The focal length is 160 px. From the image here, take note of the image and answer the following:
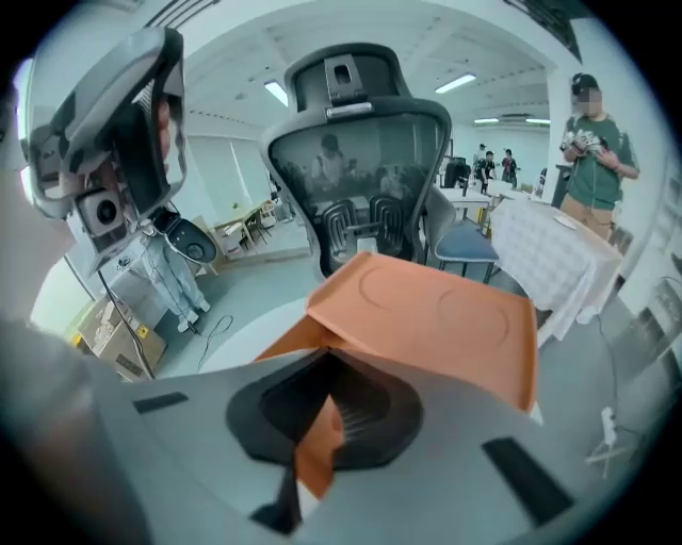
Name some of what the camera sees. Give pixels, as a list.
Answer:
- person (591, 161)

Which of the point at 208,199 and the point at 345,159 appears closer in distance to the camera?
the point at 345,159

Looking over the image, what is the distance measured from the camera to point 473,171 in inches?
106.99

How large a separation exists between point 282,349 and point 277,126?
476 mm

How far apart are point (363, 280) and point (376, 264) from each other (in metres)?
0.034

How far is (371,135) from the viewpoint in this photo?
0.311 meters

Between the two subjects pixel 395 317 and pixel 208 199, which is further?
pixel 208 199

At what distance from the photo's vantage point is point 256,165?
3679 millimetres

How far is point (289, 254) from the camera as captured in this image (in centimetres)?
227.4

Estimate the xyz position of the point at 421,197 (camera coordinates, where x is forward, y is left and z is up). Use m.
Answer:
(0.442, -0.264, 0.232)

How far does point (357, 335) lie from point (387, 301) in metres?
0.052

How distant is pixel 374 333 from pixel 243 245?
3445mm

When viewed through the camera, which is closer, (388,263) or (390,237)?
(388,263)

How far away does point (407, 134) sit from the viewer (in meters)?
0.297

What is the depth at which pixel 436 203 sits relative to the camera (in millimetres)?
546

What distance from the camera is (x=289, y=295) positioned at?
61.83 inches

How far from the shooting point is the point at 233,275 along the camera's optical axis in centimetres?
208.3

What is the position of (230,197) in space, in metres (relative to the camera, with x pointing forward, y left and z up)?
(2.994, 2.351, 1.641)
